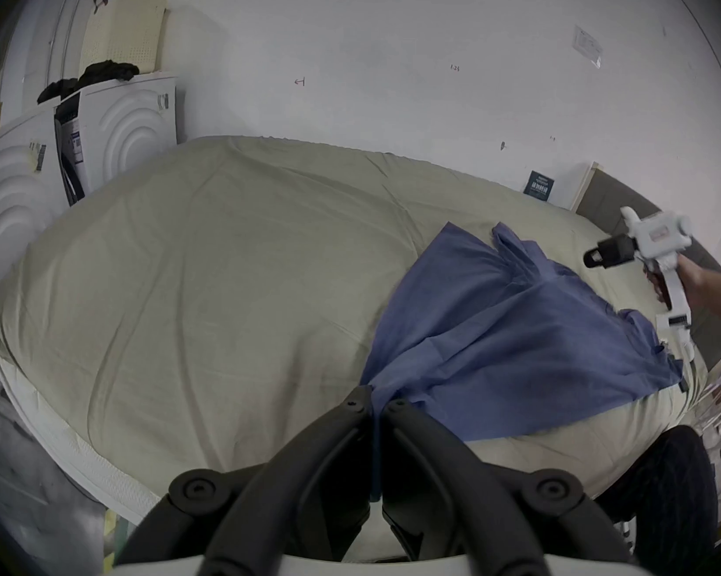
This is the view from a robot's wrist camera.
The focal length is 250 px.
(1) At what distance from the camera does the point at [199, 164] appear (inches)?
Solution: approximately 21.6 inches
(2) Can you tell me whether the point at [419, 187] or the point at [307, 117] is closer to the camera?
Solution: the point at [419, 187]
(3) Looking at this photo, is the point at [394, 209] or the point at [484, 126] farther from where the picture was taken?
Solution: the point at [484, 126]
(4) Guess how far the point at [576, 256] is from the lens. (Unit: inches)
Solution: approximately 20.5 inches
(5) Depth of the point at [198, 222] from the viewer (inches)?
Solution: approximately 13.7 inches
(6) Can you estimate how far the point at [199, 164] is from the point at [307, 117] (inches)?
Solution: approximately 23.8 inches
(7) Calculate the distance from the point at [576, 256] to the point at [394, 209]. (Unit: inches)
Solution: approximately 21.5 inches
